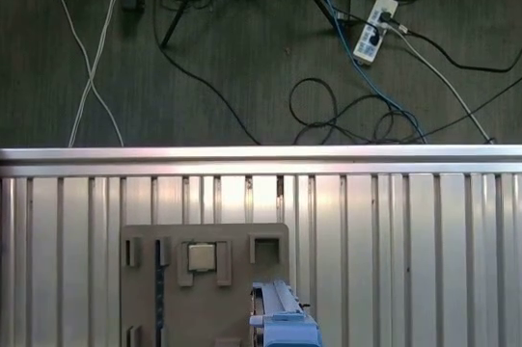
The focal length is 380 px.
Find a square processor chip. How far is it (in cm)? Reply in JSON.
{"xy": [202, 255], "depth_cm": 46.7}
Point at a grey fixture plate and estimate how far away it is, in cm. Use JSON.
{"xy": [145, 283], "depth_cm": 47.3}
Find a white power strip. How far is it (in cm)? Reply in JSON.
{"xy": [370, 31], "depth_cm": 131.8}
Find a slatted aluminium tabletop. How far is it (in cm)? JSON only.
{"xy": [433, 283], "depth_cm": 48.3}
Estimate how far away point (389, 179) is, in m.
0.488
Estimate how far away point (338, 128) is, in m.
1.339
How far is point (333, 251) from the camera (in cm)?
48.4
